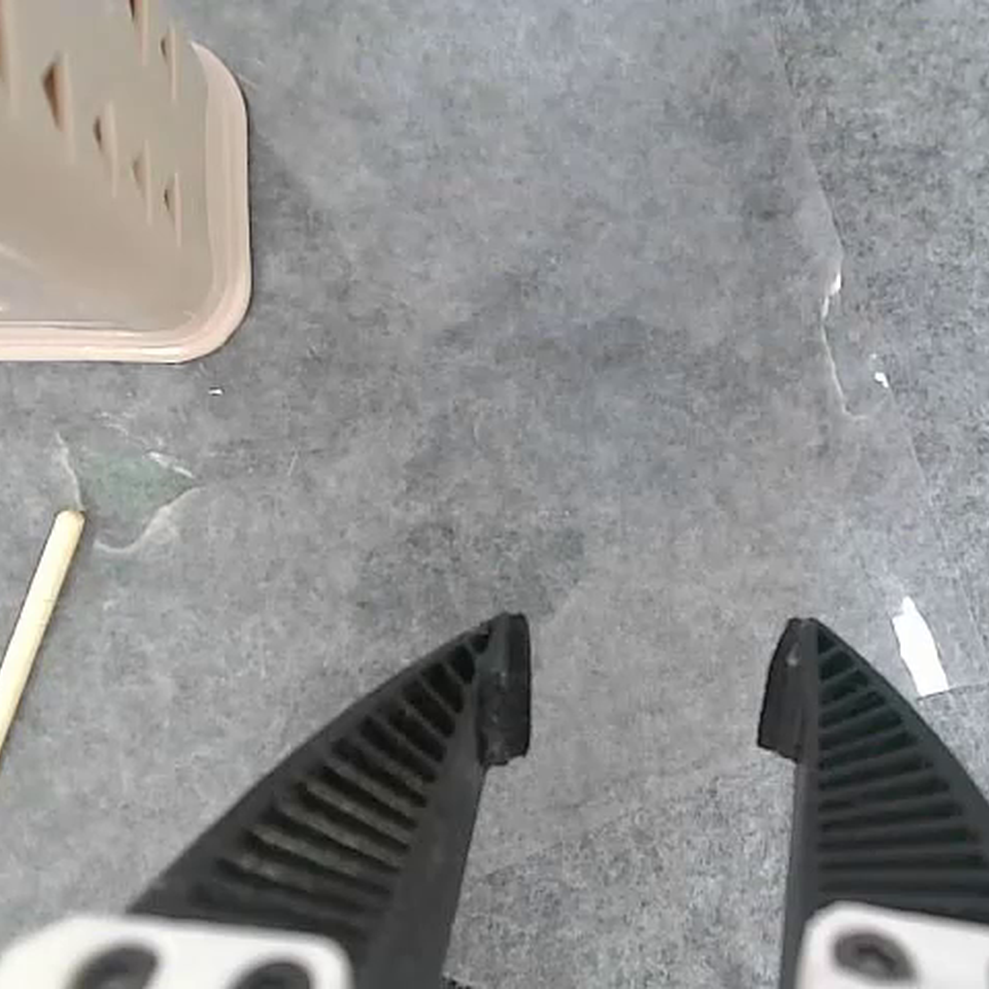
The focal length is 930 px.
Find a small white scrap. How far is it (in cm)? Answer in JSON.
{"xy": [917, 645], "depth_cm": 24.0}
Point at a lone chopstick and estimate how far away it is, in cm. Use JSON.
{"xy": [11, 703], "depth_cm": 21.1}
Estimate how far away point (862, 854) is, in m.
0.087
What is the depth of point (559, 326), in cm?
22.8
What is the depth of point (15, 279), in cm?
14.8
